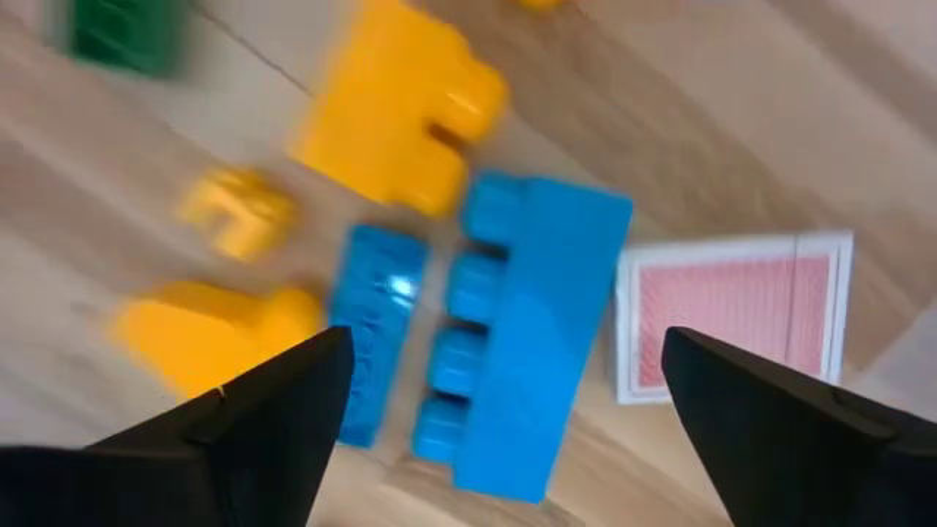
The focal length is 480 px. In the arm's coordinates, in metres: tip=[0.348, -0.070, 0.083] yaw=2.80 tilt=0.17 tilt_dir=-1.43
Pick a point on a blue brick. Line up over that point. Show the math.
Blue brick: at (521, 330)
Spot straight below the gripper: (514, 282)
Gap right in the image ≈ 0.004 m
Gap up in the image ≈ -0.019 m
Image right, in the arm's axes = (cos(yaw), sin(yaw)) = (cos(2.80), sin(2.80)) = (-0.942, 0.335)
Image up, in the arm's axes = (-sin(yaw), cos(yaw)) = (-0.335, -0.942)
Move = gap right · image right + gap up · image up = 0.004 · (-0.942, 0.335) + (-0.019) · (-0.335, -0.942) = (0.003, 0.019) m
Target = tip + move = (0.348, -0.070) + (0.003, 0.019) = (0.351, -0.051) m
Distance to move = √(0.003² + 0.019²) = 0.019 m
Already lined up (within 0.02 m)? 0.019 < 0.02, so yes
